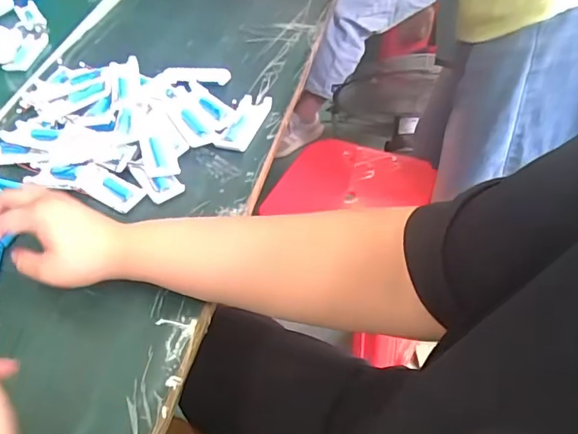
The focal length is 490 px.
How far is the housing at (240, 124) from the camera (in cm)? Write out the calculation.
Edges: (266, 96), (229, 151)
Real size ≈ 8.5 cm
Size in pixels = √((266 − 229)² + (151 − 96)²) = 66 px
Distance = focal length × real size ÷ size in pixels = 490 × 8.5 ÷ 66 = 63.1 cm
